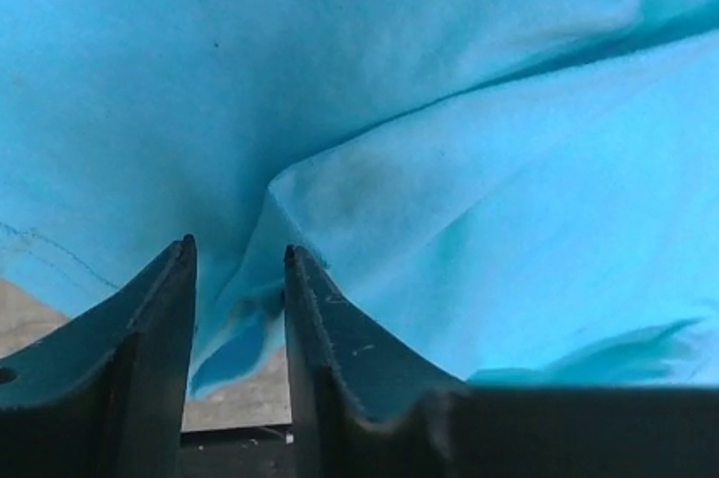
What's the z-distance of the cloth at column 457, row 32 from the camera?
15.6cm
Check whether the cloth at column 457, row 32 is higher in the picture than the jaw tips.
Yes
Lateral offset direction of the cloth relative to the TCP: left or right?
Right
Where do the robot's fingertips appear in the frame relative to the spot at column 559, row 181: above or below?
Below
